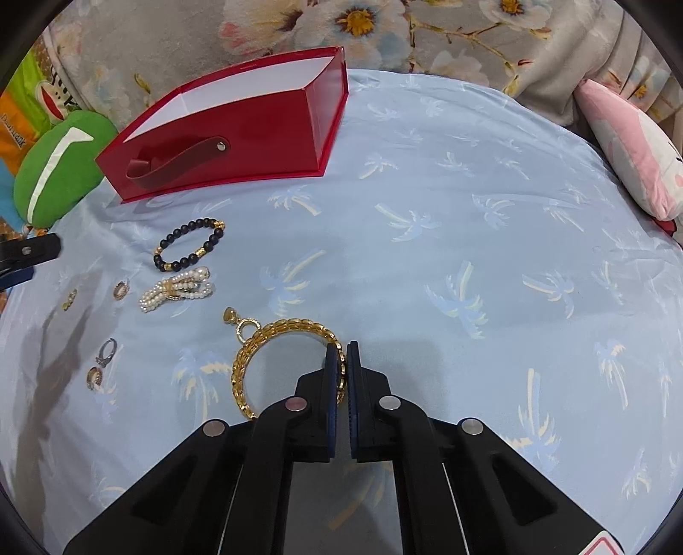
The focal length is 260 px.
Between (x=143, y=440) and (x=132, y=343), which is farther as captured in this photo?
(x=132, y=343)

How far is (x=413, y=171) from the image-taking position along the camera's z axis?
0.238 meters

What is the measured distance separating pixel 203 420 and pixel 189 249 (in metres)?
0.141

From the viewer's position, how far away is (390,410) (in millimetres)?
75

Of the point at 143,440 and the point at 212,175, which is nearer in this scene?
the point at 143,440

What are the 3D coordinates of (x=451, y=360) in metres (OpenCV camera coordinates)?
(0.056, 0.038, 0.126)

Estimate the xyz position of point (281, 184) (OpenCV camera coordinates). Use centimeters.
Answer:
(-6.0, -9.8, 23.8)

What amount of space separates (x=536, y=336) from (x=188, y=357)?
0.209 meters

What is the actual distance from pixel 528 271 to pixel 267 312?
179 millimetres

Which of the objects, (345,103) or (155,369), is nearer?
(155,369)

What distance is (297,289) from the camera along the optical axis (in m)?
0.160

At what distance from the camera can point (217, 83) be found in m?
0.334

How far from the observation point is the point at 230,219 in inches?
8.33

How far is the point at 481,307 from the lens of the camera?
0.469 feet

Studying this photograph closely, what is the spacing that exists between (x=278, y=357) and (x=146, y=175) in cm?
24.1

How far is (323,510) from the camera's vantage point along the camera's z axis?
3.37 inches

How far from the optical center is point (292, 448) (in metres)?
0.066
